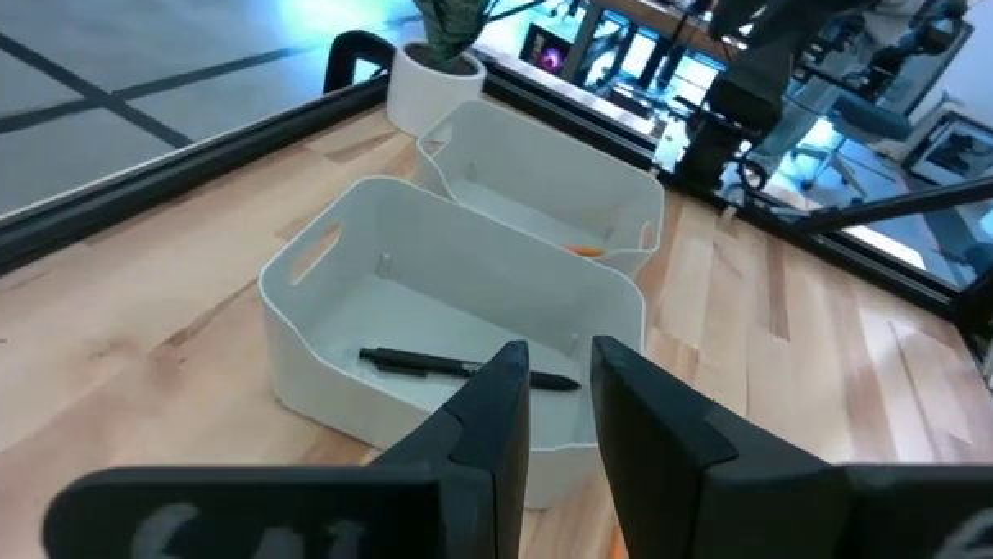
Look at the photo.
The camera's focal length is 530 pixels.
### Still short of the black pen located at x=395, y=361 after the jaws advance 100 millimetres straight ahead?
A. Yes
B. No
A. Yes

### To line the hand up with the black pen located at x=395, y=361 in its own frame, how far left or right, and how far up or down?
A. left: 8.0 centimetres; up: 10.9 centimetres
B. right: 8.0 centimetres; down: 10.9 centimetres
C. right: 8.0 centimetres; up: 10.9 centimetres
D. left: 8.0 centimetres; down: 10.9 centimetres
D. left: 8.0 centimetres; down: 10.9 centimetres

